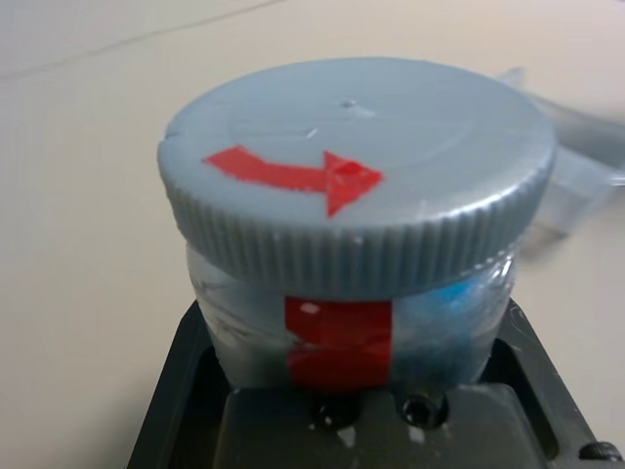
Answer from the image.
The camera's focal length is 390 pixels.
Input: When you look at this photo, can you tell me which of the two, point [428, 437] or point [183, 294], is positioned farther away from the camera that took it?
Output: point [183, 294]
Input: Along the viewing direction, how far away is point [187, 386], in inches? A rough figure will do. Just the number.
Output: 3
Input: Less than 2 in between the lens and point [357, 355]?
Output: no
Input: Does point [281, 300] sit beyond the 5 in mark from the camera?
Output: no
